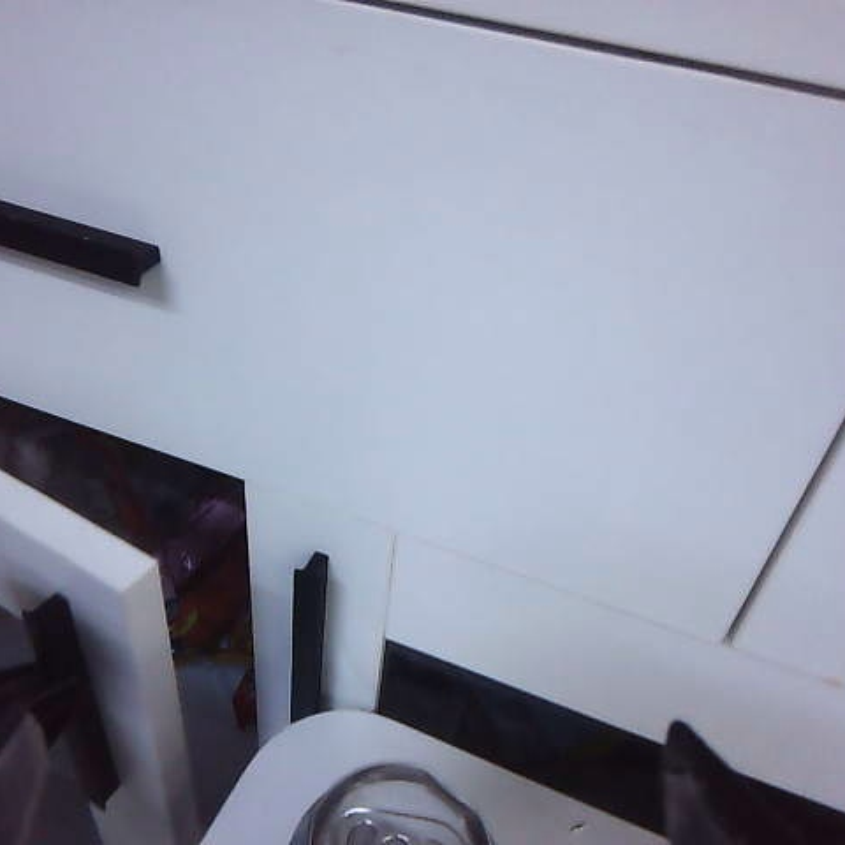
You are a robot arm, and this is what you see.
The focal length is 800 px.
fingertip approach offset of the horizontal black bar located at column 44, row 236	0.200 m.
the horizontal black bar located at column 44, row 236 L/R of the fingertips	Left.
